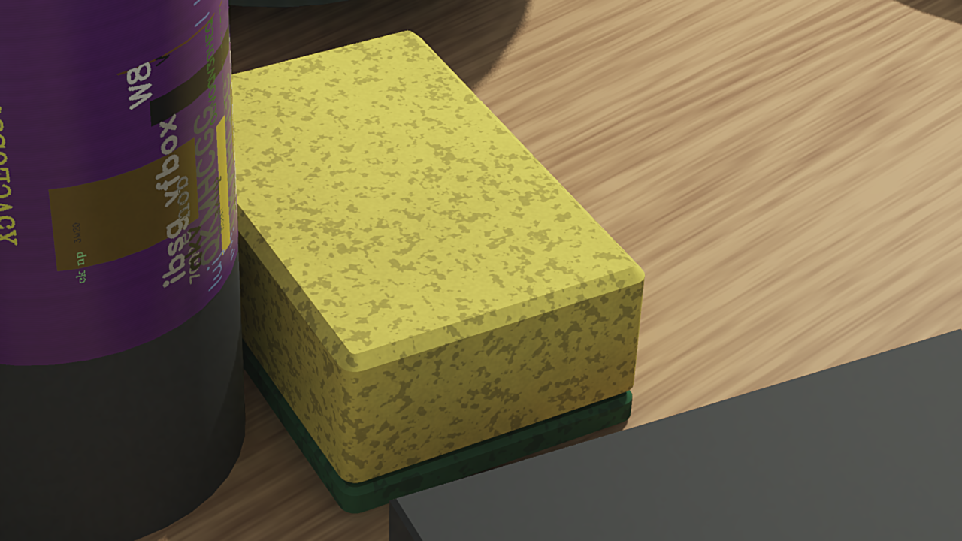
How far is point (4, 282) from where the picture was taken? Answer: 32.2 centimeters.
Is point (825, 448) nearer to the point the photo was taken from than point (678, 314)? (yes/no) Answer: Yes.
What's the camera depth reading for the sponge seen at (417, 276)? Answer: 36.3 centimeters.
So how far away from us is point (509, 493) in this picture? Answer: 33.5 centimeters.
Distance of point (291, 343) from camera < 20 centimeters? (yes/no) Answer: No.
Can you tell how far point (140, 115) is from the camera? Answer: 31.3 centimeters.
